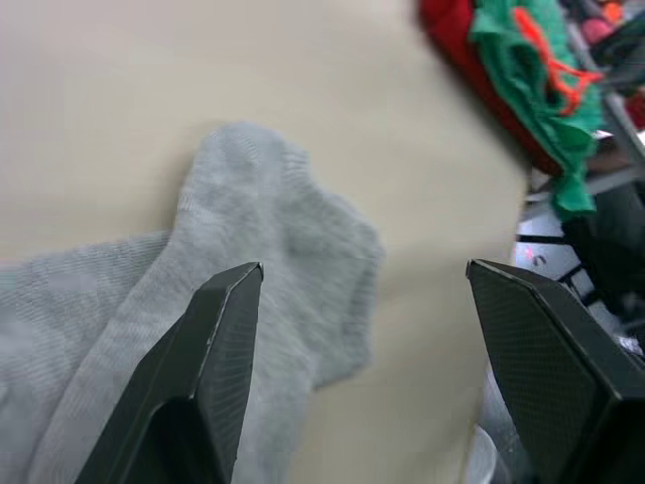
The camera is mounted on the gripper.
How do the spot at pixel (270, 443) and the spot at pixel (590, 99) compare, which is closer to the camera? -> spot at pixel (270, 443)
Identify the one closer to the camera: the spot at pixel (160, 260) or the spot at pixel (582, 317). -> spot at pixel (582, 317)
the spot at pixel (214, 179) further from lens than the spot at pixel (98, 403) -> yep
